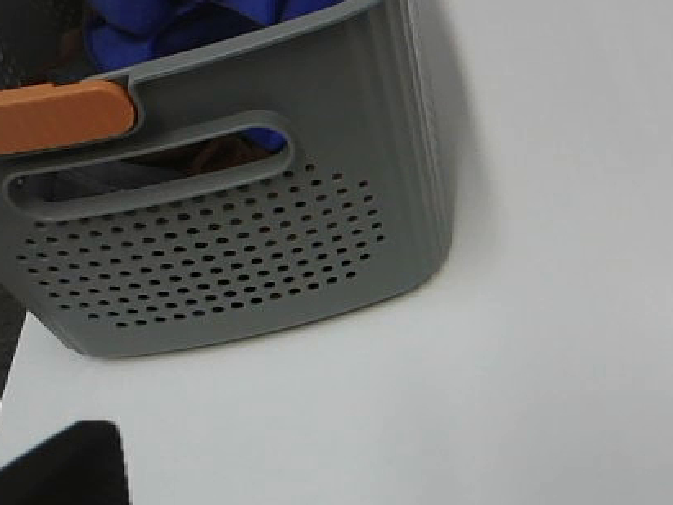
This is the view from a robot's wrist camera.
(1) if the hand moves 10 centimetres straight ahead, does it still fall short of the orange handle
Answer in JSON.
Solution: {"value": true}
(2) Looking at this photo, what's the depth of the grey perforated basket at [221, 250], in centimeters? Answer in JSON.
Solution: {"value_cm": 38.6}
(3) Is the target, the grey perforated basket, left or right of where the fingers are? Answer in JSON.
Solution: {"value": "left"}
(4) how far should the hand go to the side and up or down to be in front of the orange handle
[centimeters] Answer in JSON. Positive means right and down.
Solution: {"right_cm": -15.3, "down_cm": -1.5}
